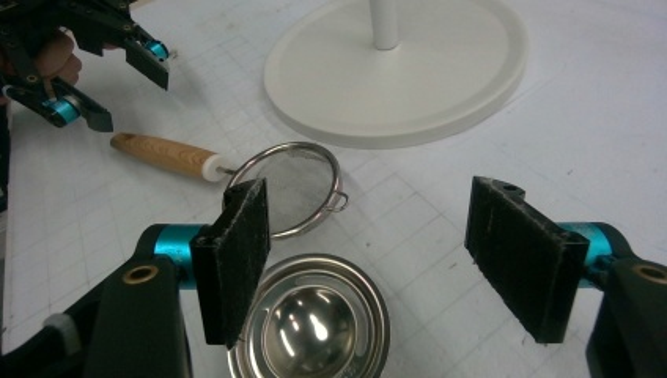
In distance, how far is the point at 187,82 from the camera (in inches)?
12.68

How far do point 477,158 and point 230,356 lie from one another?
0.550 feet

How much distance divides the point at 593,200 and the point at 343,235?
128mm

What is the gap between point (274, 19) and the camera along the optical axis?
0.366 meters

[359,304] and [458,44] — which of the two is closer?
[359,304]

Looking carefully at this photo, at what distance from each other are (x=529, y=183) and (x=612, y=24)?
16.7 cm

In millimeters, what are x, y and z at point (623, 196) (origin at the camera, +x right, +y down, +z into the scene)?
(144, 4, 168)

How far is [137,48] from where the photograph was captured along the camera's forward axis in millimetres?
250

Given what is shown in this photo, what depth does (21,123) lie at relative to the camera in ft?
1.108

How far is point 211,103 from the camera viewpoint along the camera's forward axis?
0.294 m

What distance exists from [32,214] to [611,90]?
1.339 ft

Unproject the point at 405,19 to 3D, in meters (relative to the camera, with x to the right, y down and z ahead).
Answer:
(0.061, -0.144, 0.290)

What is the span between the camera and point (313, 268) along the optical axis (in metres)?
0.167

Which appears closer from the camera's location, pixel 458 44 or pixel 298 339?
pixel 298 339

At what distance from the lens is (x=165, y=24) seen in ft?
1.370

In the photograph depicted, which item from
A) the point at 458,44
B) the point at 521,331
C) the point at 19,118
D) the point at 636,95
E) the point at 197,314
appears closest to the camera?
the point at 521,331

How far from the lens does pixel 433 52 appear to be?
25.3 cm

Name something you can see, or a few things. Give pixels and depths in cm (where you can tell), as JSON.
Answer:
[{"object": "strainer ring", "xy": [287, 189]}, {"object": "bowl", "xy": [315, 323], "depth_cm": 15.2}]
